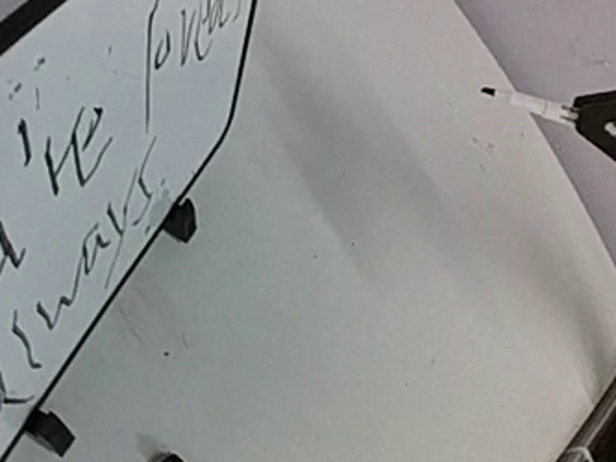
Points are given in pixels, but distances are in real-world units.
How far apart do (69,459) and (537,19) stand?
72.7cm

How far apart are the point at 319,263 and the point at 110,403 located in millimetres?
186

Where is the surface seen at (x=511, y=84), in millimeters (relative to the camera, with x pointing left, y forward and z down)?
(-276, 803, -192)

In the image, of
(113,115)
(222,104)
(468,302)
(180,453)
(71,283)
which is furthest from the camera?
(468,302)

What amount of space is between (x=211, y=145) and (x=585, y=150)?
0.541 metres

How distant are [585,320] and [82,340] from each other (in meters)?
0.530

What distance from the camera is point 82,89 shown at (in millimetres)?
195

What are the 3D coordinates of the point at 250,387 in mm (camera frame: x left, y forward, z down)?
(34, 381, 97)

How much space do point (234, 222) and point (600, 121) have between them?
0.797ft

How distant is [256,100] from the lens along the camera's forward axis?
48.8cm

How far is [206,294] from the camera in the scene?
0.391 m

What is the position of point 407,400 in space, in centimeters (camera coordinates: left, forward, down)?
(-7.5, 44.9, 12.2)

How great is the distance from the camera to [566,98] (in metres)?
0.755

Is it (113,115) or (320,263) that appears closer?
(113,115)

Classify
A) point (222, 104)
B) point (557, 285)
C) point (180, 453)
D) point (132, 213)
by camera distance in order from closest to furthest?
1. point (132, 213)
2. point (180, 453)
3. point (222, 104)
4. point (557, 285)

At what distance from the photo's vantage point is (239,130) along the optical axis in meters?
0.466

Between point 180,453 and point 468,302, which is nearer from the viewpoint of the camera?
point 180,453

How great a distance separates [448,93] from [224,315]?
389 millimetres

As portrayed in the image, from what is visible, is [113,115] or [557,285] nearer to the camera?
[113,115]

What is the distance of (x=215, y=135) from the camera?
1.304 feet

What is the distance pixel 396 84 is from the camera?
1.999 feet

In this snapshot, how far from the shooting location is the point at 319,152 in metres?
0.503

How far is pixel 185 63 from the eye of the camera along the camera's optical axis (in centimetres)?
28.4
